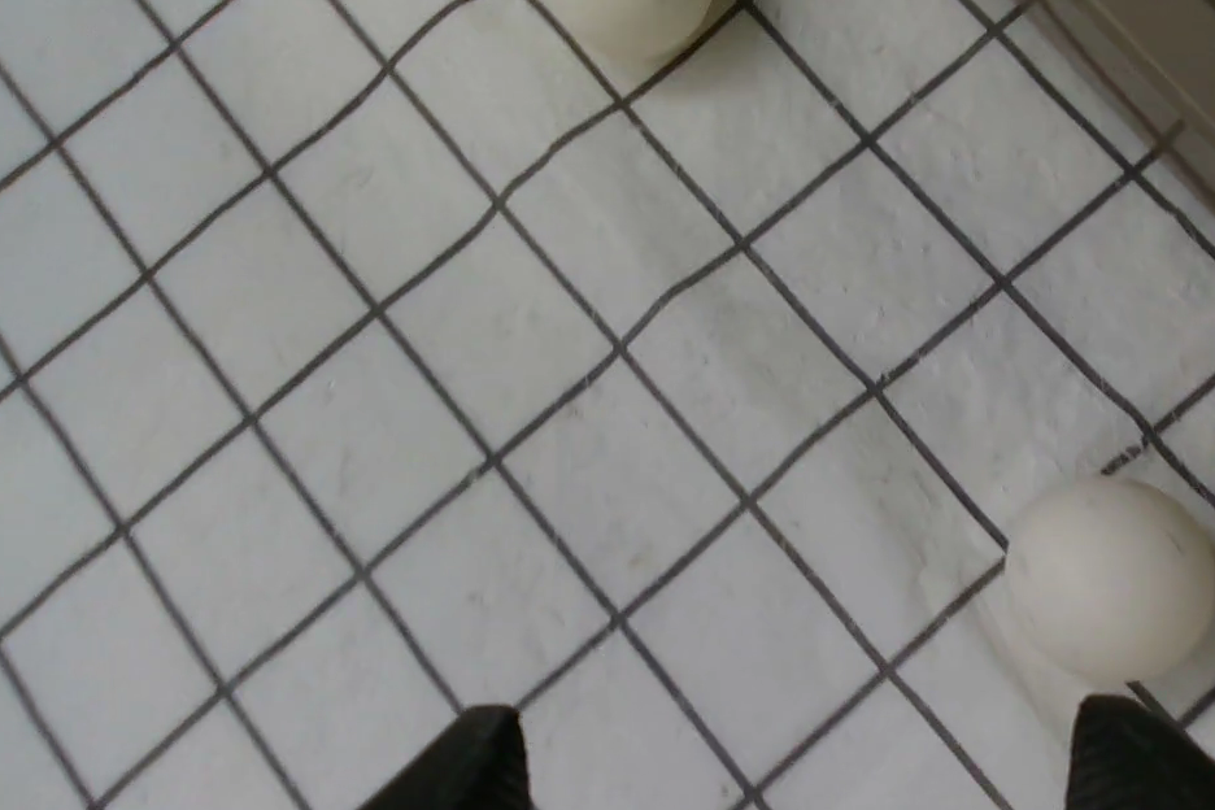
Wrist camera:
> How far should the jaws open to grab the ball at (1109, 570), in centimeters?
4.1 cm.
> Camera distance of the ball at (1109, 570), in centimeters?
22.5 cm.
